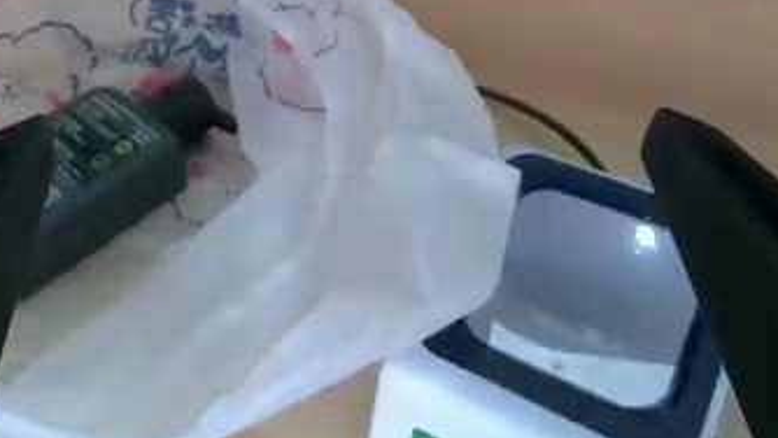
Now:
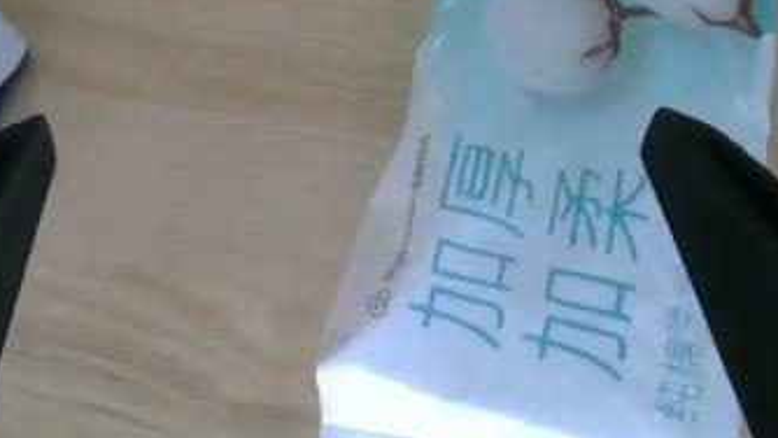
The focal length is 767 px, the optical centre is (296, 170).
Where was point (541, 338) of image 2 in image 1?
out of view
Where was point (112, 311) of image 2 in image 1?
out of view
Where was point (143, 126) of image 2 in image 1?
out of view
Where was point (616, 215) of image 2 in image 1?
out of view
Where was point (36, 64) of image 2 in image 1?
hidden
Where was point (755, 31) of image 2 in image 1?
out of view
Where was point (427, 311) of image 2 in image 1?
out of view
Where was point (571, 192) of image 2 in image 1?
out of view
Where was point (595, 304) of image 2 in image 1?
out of view
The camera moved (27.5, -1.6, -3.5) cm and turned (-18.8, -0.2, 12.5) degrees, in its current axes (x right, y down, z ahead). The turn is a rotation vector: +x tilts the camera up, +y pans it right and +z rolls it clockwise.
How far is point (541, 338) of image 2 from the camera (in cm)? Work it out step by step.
In image 1: out of view, so can't triangulate
Depth by eye ≈ 19.4 cm
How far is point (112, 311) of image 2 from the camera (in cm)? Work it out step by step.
In image 1: out of view, so can't triangulate
Depth by eye ≈ 28.4 cm
